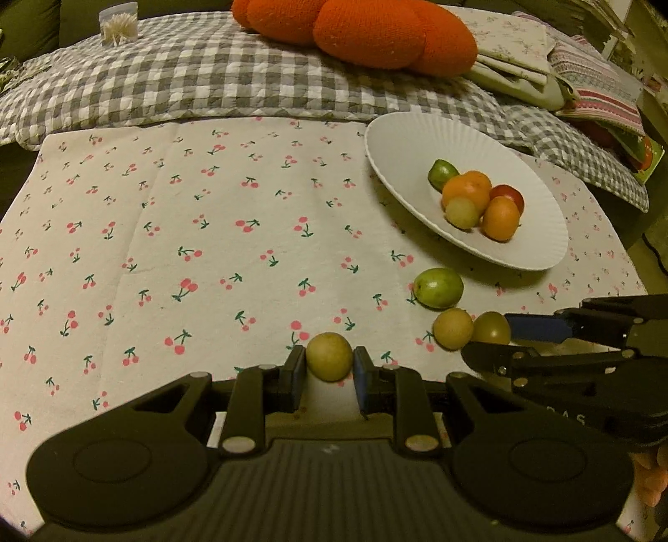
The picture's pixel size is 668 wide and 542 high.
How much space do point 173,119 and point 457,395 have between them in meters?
0.357

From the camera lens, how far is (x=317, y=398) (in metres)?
0.160

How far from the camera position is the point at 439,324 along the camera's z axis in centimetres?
18.4

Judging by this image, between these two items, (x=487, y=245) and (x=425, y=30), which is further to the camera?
(x=425, y=30)

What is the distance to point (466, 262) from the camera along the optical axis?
234mm

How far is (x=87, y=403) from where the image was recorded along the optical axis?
5.06 inches

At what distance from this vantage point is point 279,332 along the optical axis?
0.588 ft

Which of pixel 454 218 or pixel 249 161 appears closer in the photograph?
pixel 454 218

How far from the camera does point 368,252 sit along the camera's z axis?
8.73 inches

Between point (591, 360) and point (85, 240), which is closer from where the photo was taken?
point (591, 360)

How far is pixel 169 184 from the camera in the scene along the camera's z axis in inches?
9.10

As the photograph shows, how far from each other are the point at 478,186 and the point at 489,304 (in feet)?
0.323

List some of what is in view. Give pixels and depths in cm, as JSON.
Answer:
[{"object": "yellow fruit", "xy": [329, 355], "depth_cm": 14.6}, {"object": "white plate", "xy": [418, 138], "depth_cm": 29.2}]

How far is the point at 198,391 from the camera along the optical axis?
0.084m

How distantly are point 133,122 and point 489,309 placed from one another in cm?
39.7

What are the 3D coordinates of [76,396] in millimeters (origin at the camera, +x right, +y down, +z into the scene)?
(-149, 68, 128)

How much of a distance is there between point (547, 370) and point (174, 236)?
0.243 meters

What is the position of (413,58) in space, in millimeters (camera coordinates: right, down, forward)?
(102, -269, 297)
